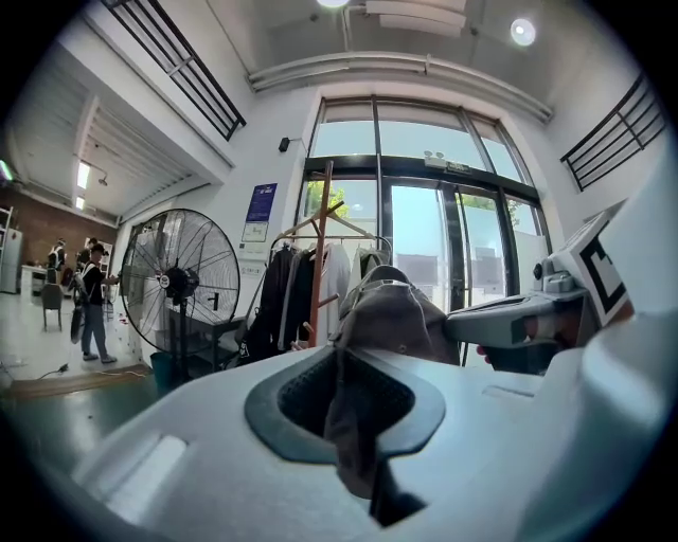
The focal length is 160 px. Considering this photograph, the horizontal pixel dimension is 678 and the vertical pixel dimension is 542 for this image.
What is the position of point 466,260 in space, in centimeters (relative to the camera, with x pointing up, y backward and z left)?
(9.7, -140.3, -132.4)

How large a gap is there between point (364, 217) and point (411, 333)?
167.7 centimetres

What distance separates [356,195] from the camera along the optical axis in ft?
5.68

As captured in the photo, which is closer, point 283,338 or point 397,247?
point 283,338

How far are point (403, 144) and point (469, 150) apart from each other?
3.435 feet

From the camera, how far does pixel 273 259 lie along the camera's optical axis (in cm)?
108.0

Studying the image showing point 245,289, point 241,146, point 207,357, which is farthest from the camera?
point 241,146

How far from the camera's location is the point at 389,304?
4.45 inches

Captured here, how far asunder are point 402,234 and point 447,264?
564 mm

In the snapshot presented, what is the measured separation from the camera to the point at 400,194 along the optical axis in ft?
5.38

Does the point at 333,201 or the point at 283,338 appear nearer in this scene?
the point at 283,338

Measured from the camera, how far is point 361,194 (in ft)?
5.64

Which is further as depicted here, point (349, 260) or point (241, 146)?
point (241, 146)

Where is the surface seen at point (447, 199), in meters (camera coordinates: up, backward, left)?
(0.808, -1.528, -1.232)

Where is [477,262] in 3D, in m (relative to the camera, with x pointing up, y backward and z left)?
(0.089, -1.405, -1.485)

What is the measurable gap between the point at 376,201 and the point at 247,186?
146.5 centimetres

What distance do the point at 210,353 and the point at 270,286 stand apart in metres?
0.74

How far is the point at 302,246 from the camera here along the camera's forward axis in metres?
1.33

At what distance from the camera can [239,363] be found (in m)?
1.01

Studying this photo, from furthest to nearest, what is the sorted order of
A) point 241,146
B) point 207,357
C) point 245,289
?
point 241,146
point 245,289
point 207,357

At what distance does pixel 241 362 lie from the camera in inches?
40.04

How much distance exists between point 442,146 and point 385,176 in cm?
104.3

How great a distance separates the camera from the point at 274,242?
53.01 inches
